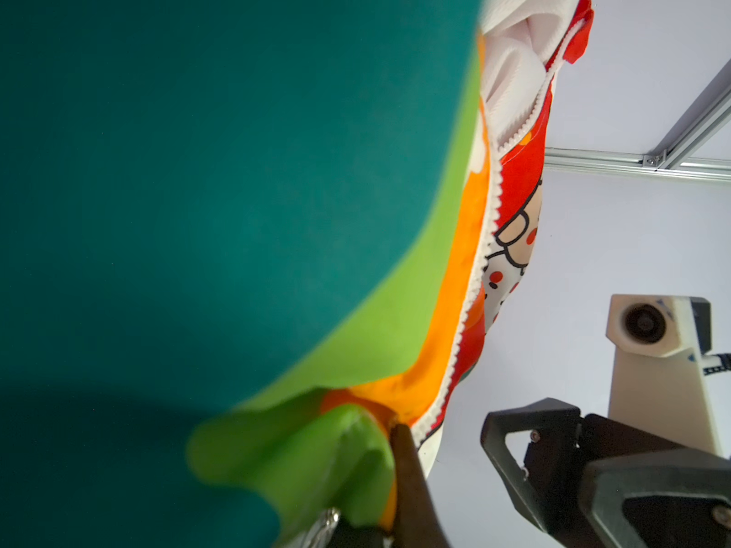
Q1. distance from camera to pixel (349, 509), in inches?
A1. ~2.6 inches

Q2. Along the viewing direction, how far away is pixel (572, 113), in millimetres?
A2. ~616 millimetres

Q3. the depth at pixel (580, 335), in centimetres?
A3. ~66.0 centimetres

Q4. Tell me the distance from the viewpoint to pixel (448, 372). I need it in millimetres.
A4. ~105 millimetres

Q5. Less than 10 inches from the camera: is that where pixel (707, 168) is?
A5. No

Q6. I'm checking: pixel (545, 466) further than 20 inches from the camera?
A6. No

